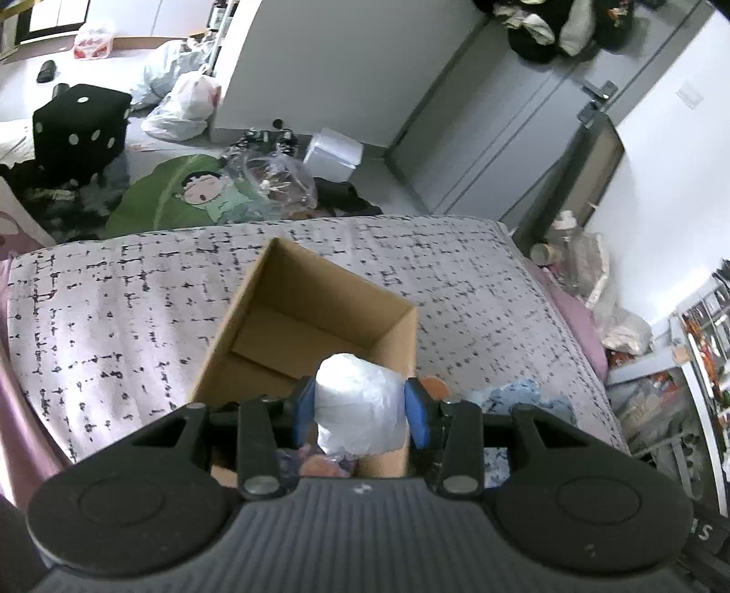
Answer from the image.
Which of these two is further from the camera: pixel x=171, y=350, pixel x=263, y=70?
[1] pixel x=263, y=70 [2] pixel x=171, y=350
Answer:
[1] pixel x=263, y=70
How much distance separates the camera from pixel x=522, y=137?
[1] 30.0 inches [2] 43.0 inches
Answer:
[2] 43.0 inches
What distance is pixel x=331, y=75 from the camera at?
[1] 20.8 inches [2] 43.6 inches
Answer:
[2] 43.6 inches
Let me know the depth of pixel x=159, y=266.
[1] 7.3 inches [2] 11.9 inches
Answer:
[2] 11.9 inches
Depth reading at pixel x=222, y=80?
[1] 38.8 inches [2] 21.4 inches
Answer:
[1] 38.8 inches
If I drew a straight line from pixel x=222, y=80 to pixel x=159, y=266, how long would it be?
[1] 43.1 inches [2] 70.3 inches
Answer:
[1] 43.1 inches
